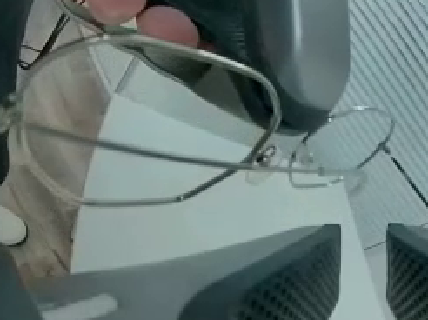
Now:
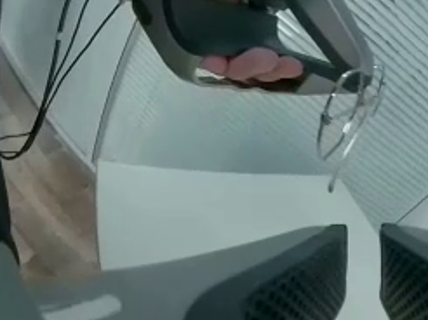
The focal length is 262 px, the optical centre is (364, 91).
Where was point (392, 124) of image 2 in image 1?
[411, 144]
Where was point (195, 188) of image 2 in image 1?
[200, 150]
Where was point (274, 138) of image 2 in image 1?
hidden
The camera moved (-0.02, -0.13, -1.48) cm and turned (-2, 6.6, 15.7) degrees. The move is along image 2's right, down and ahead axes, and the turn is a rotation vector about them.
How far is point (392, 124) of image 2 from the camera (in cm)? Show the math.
Same point in image 1: (411, 144)
Lens distortion: small
Without the rotation = (411, 144) rotated by (2, -6.6, -15.7) degrees = (392, 124)
Disparity in x = 392 - 392 = 0 px, too small to triangulate
Estimated depth ≈ 73.6 cm
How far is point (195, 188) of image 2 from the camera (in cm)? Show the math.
Same point in image 1: (200, 150)
Lens distortion: too large to triangulate
Estimated depth ≈ 38.3 cm
